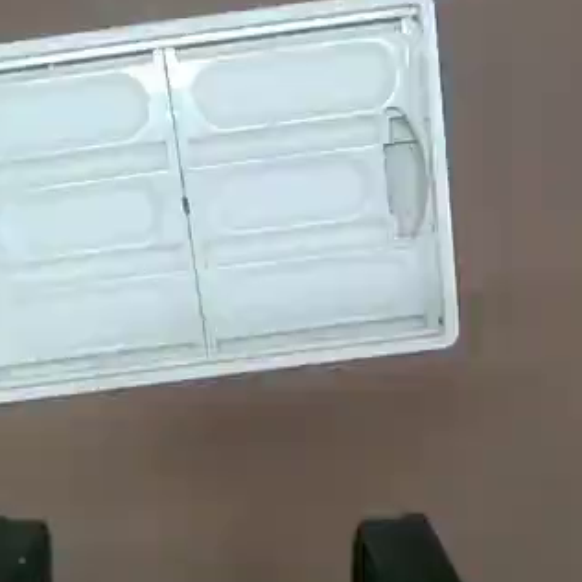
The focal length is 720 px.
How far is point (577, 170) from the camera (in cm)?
59.6
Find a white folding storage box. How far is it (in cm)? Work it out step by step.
Position in the image: (186, 197)
Edges: (161, 23), (205, 375)
Size in the image = √((205 - 161)² + (375 - 23)²) = 355 px
Physical size ≈ 27.8 cm
Depth = focal length · physical size / size in the image = 720 · 27.8 / 355 = 56.4 cm
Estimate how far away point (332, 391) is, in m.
0.634
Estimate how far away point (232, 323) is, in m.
0.592
